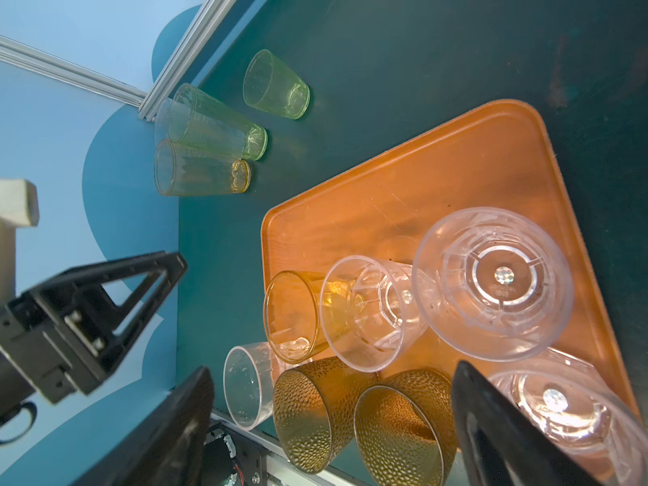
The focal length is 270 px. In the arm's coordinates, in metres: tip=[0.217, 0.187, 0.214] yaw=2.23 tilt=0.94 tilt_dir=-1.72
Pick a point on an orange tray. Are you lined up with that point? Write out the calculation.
Orange tray: pixel (484, 160)
Going straight down, the gripper lands at: (446, 326)
Offset right in the picture ≈ 0.015 m
Offset up in the picture ≈ 0.127 m
Picture right, in the arm's axes = (cos(yaw), sin(yaw)) = (cos(2.23), sin(2.23)) = (-0.612, 0.790)
Picture up, in the arm's axes = (-sin(yaw), cos(yaw)) = (-0.790, -0.612)
Move = offset right × picture right + offset up × picture up = 0.015 × (-0.612, 0.790) + 0.127 × (-0.790, -0.612) = (-0.110, -0.066) m
New position = tip + move = (0.217, 0.187) + (-0.110, -0.066) = (0.107, 0.121) m
Length of the move = √((-0.110)² + (-0.066)²) = 0.128 m
Lined up (within 0.02 m)? 0.128 ≥ 0.02, so no
